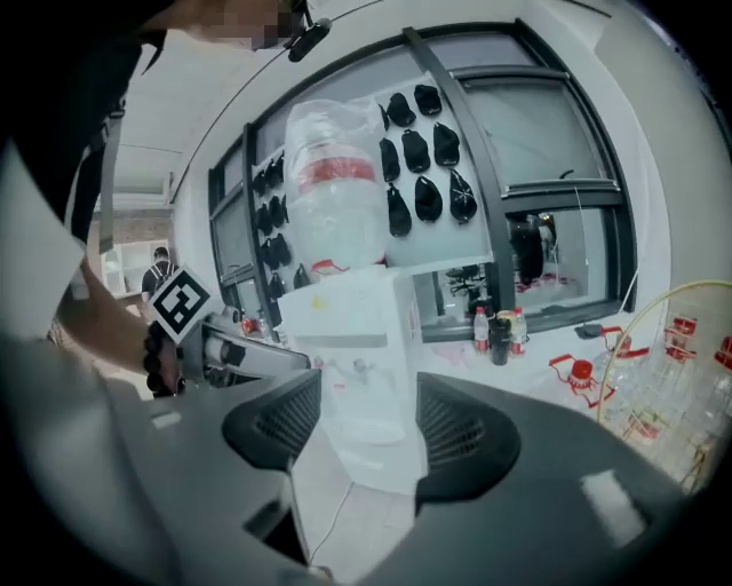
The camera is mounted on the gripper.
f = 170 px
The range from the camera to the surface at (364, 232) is 0.38 m.
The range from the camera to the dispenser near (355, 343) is 0.38 m.
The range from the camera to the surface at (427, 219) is 0.85 m.
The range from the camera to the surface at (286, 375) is 0.08 m.
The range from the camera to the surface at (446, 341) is 0.88 m.
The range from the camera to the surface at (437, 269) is 0.91 m.
